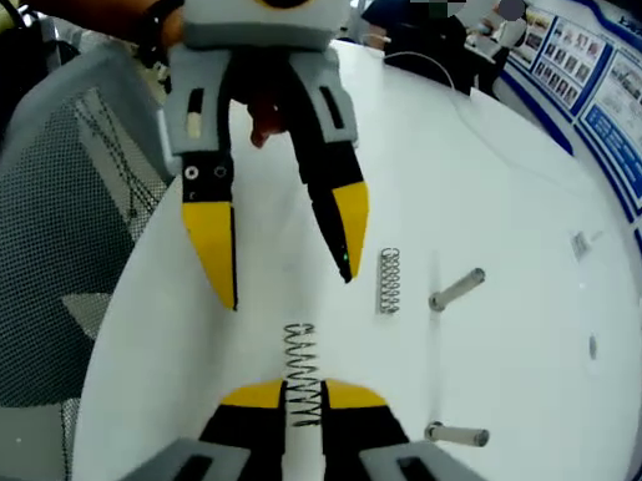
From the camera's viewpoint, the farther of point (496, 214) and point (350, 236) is point (496, 214).
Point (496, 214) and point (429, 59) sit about 40.1 centimeters from each other.
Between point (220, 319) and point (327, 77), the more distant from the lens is point (220, 319).
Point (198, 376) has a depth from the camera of 14.6 centimeters.
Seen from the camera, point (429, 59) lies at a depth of 44.2 centimeters.
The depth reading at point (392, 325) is 18.8 centimeters.
